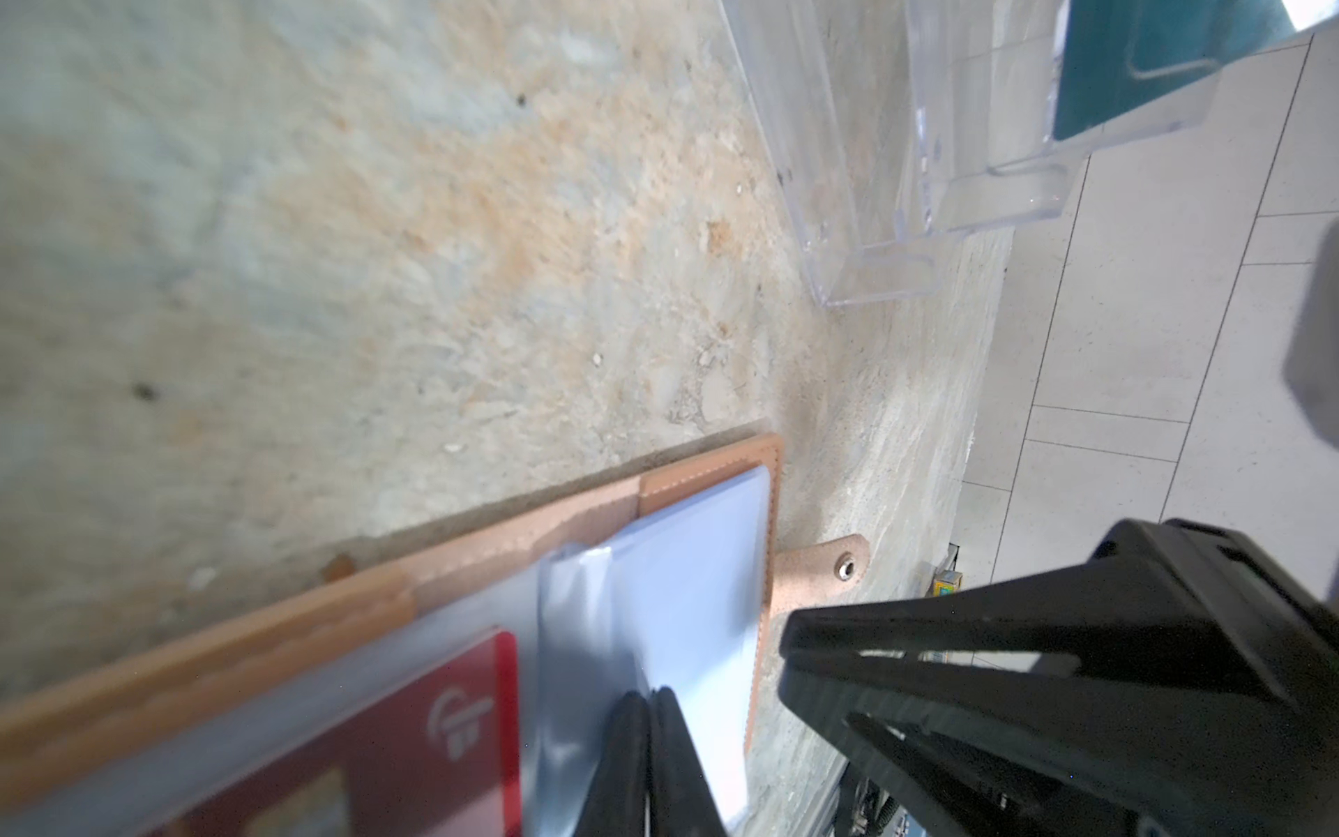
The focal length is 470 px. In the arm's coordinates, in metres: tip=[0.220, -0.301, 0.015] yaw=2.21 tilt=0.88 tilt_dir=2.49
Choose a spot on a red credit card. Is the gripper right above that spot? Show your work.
Red credit card: at (443, 742)
Where the gripper would land: (606, 690)
Gap right in the image ≈ -0.038 m
Gap up in the image ≈ 0.021 m, after correcting for the viewing angle (in raw pixels, the point is below the landing spot)
Image right, in the arm's axes = (cos(yaw), sin(yaw)) = (cos(2.21), sin(2.21)) = (-0.597, 0.803)
Image up, in the arm's axes = (-sin(yaw), cos(yaw)) = (-0.803, -0.597)
Move = gap right · image right + gap up · image up = -0.038 · (-0.597, 0.803) + 0.021 · (-0.803, -0.597) = (0.006, -0.043) m
Target = tip + move = (0.220, -0.301) + (0.006, -0.043) = (0.226, -0.344) m
Distance to move = √(0.006² + (-0.043)²) = 0.043 m
Lined up (within 0.02 m)? 0.043 ≥ 0.02, so no
